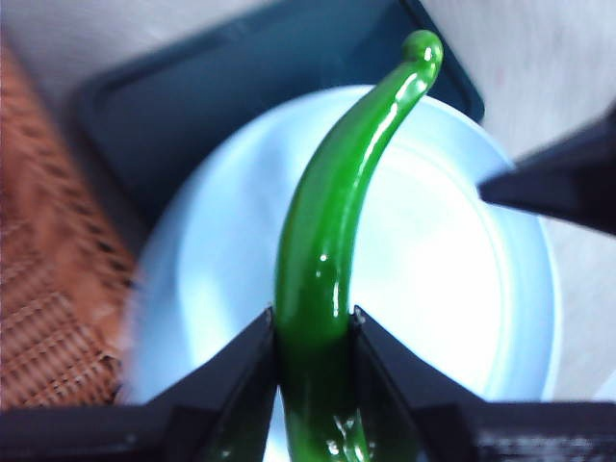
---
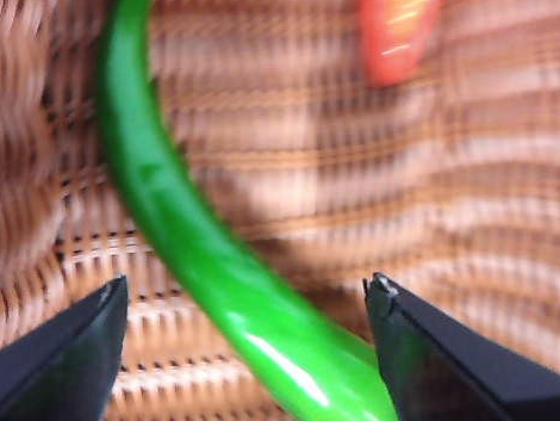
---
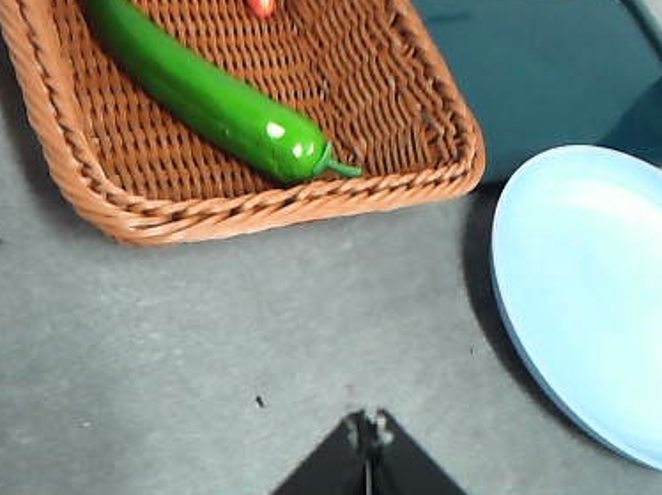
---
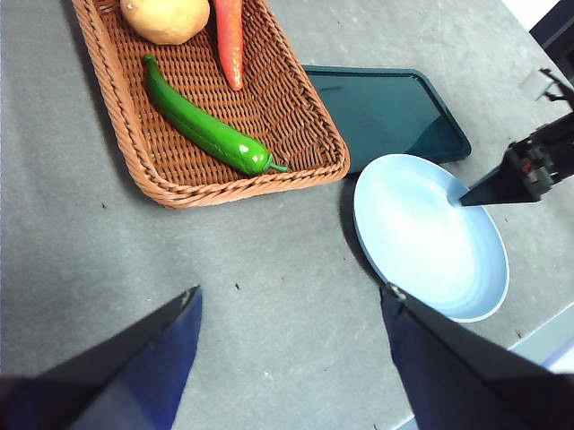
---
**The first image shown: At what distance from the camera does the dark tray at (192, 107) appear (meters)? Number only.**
0.294

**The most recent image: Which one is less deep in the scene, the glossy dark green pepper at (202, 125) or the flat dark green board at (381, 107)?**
glossy dark green pepper

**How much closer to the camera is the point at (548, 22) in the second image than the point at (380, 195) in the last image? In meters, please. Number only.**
0.299

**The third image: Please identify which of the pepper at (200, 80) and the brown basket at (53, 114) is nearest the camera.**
brown basket

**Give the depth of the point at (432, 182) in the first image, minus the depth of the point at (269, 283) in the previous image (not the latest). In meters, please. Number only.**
-0.124

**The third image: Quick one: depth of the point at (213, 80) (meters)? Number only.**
0.356

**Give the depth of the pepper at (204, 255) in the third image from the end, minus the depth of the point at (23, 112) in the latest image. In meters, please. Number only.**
-0.178

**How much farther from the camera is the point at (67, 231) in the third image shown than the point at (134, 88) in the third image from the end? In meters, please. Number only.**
0.188

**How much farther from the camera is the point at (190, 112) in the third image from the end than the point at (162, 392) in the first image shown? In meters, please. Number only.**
0.091

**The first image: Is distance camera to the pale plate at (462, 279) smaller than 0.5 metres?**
yes

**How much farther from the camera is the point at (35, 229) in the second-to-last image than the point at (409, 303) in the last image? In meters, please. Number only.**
0.222

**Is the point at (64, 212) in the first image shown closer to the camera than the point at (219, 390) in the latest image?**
yes

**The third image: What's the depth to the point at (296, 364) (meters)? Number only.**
0.349

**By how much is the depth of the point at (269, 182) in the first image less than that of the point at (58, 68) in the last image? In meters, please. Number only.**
0.123

